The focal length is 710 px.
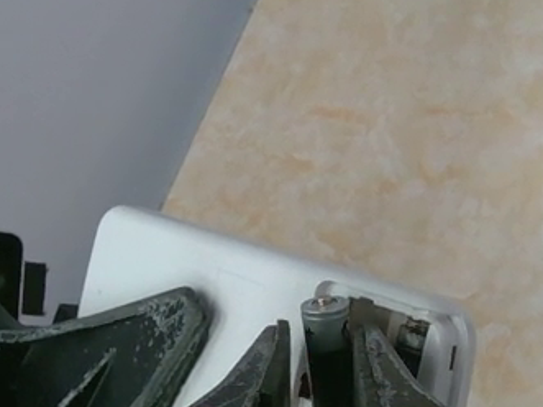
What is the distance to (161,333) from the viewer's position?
0.588ft

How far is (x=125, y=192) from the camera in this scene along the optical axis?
0.72 meters

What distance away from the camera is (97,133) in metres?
0.69

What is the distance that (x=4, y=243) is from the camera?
0.30 metres

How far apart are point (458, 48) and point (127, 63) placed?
31.5 centimetres

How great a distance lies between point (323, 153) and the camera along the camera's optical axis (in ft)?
2.00

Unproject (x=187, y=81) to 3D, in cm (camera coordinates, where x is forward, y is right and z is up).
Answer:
(75.6, -8.5, 12.6)

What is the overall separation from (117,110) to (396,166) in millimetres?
288

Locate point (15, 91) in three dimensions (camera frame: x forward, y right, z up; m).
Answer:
(0.623, -0.213, 0.093)

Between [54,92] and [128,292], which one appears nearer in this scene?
[128,292]

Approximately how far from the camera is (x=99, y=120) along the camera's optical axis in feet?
2.26

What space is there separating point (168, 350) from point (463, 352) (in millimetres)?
76

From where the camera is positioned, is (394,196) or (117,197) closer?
(394,196)

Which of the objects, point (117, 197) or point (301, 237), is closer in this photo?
point (301, 237)

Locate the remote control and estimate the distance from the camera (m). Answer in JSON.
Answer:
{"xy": [171, 253], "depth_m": 0.194}

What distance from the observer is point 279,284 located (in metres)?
0.16

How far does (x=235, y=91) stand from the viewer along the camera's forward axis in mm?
701

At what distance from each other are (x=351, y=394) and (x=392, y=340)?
14 mm
